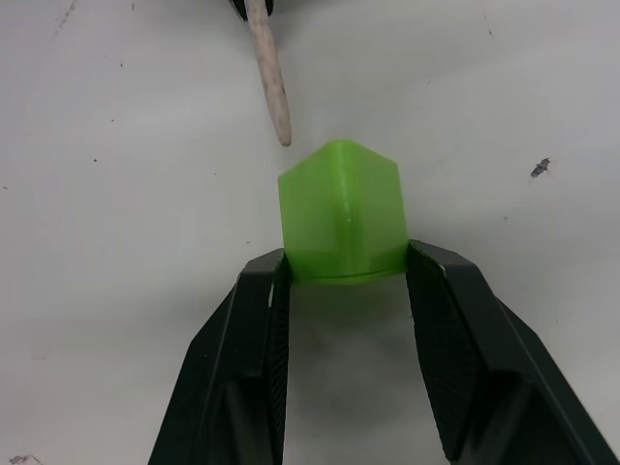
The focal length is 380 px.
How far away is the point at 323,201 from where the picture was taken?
0.269ft

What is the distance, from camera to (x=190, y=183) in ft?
0.35

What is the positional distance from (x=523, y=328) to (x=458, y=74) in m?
0.08

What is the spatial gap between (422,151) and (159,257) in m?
0.08

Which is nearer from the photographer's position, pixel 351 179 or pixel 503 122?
pixel 351 179

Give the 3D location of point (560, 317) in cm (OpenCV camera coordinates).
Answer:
(6.5, 2.3, 9.7)

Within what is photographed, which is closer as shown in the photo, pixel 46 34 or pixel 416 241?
pixel 416 241

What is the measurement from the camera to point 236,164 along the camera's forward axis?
0.11 metres

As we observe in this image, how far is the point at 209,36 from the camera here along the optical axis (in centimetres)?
11.5

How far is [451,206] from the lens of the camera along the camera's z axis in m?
0.10

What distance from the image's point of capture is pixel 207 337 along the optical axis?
0.217 feet

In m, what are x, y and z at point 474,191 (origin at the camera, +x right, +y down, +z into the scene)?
(0.046, -0.011, 0.105)

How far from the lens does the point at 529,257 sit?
0.330 ft

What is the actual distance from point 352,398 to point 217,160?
7.2cm

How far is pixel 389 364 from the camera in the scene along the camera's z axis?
91mm

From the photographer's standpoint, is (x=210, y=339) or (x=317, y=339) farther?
(x=317, y=339)

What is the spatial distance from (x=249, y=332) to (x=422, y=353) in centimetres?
4.0
